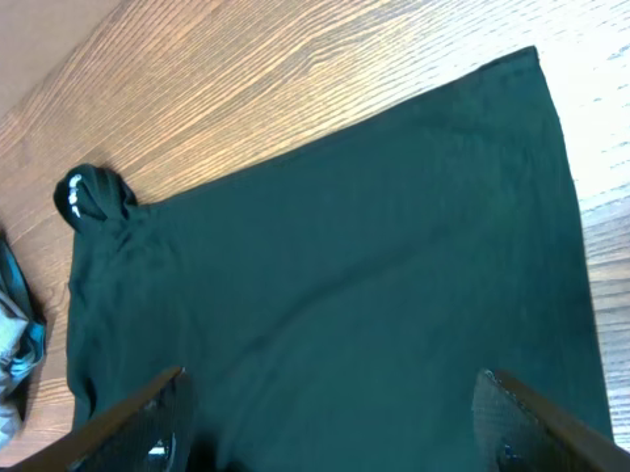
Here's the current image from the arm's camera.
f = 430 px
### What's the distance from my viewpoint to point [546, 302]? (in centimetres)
26.8

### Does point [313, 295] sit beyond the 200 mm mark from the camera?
Yes

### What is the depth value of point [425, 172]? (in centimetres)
30.3

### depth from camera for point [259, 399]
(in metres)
0.410

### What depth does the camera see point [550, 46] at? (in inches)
9.9

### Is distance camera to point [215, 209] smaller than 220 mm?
No

